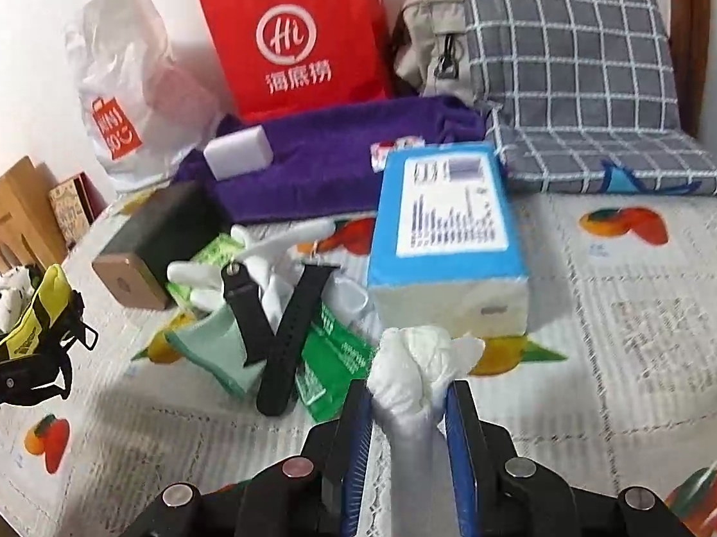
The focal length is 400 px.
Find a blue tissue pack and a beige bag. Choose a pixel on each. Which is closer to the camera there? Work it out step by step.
Blue tissue pack: at (447, 234), depth ≈ 23.3 cm
Beige bag: at (434, 42), depth ≈ 44.5 cm
Depths: 23.3 < 44.5
Answer: blue tissue pack
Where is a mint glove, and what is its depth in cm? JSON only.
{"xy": [215, 343], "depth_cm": 23.9}
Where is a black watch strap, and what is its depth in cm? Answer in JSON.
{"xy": [280, 349], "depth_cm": 24.5}
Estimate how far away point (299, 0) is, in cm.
39.0
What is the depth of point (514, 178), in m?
0.333
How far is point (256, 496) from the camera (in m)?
0.064
